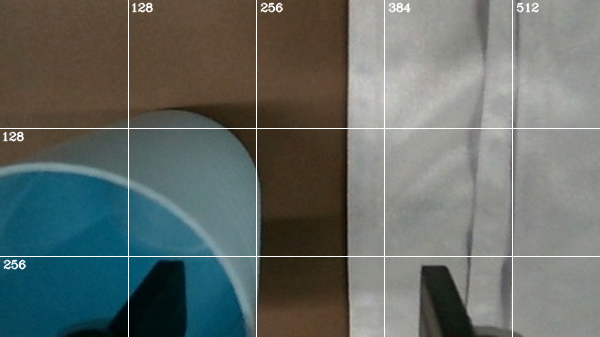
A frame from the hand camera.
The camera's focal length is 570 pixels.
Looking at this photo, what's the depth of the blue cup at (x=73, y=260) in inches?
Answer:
Around 7.0 inches
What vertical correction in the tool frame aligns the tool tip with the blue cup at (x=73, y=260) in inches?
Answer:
0.3 inches up
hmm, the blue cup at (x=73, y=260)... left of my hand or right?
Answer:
Left
